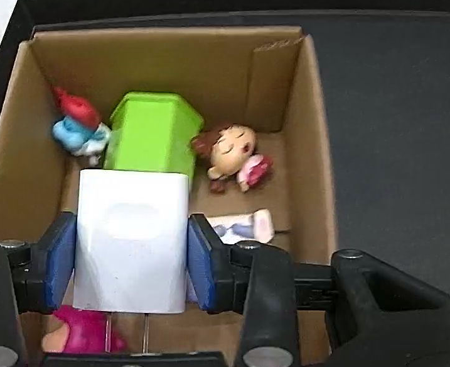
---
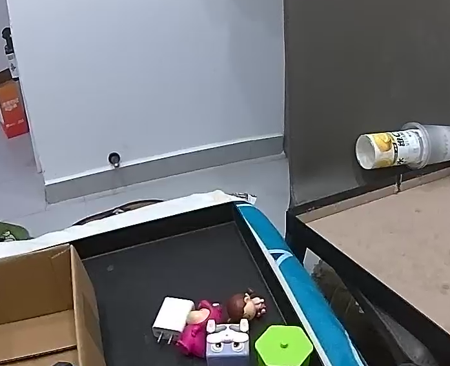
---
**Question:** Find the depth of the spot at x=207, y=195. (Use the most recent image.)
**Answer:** 30.4 in

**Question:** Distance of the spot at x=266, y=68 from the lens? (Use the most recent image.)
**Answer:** 67.7 in

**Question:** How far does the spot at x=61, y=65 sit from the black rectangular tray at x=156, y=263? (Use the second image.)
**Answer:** 43.4 in

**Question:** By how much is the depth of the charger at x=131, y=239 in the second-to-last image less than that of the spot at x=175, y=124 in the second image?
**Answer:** 63.0 in

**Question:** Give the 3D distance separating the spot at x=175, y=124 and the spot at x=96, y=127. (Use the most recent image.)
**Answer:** 11.2 in

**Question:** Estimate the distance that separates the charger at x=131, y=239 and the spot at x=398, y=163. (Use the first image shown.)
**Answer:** 9.3 in

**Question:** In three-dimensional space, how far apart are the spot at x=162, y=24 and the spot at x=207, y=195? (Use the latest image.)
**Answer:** 37.8 in

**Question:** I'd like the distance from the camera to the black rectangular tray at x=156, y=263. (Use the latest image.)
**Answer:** 25.1 in

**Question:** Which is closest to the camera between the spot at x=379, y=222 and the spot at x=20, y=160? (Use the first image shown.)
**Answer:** the spot at x=20, y=160

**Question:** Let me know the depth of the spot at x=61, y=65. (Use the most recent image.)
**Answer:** 59.3 in

